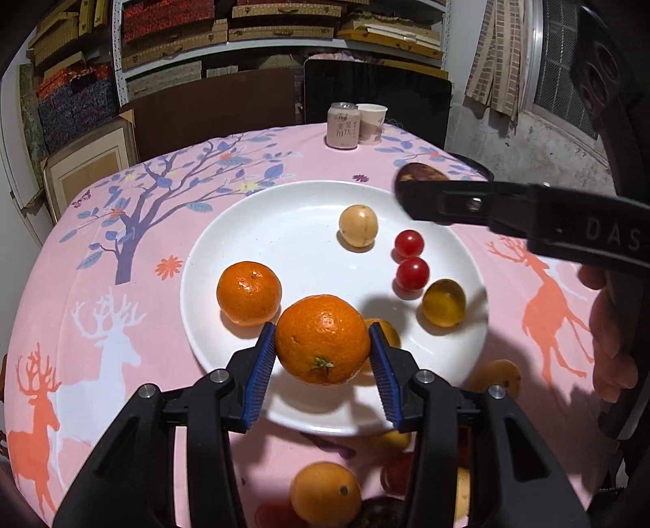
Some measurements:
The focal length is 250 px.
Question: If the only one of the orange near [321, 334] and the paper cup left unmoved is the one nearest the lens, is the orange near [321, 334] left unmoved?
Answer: yes

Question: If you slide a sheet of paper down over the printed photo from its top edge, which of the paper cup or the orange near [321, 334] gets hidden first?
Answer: the paper cup

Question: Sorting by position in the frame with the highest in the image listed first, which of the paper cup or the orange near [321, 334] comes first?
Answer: the paper cup

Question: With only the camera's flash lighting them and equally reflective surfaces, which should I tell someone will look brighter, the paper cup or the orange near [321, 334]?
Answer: the orange

